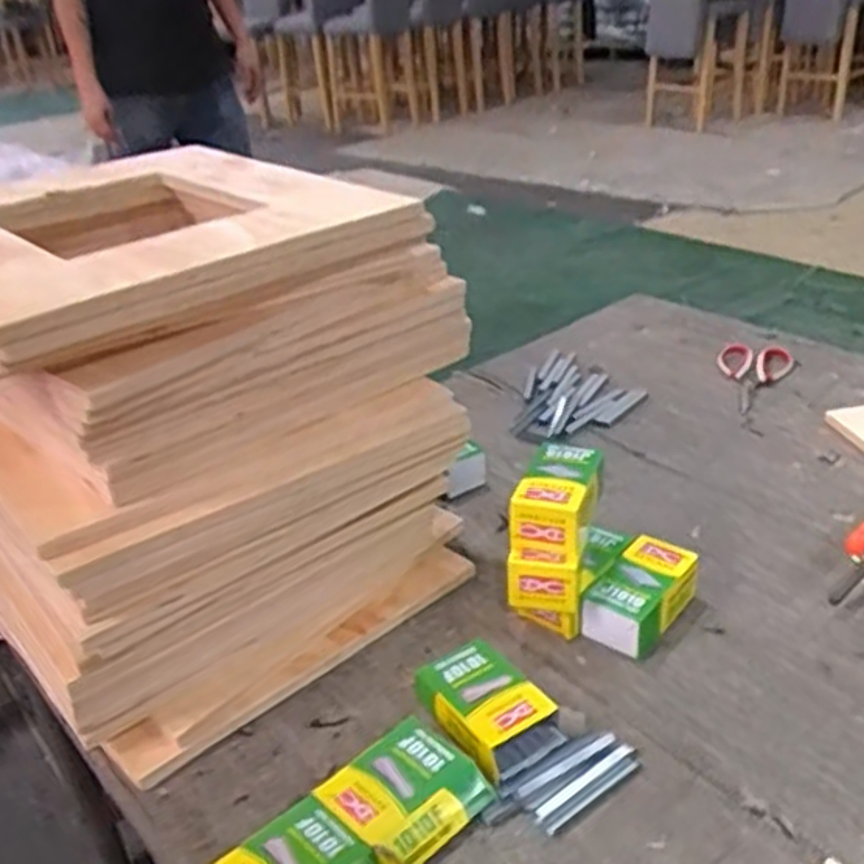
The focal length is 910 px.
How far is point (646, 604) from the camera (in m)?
0.872
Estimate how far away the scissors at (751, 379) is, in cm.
133.4
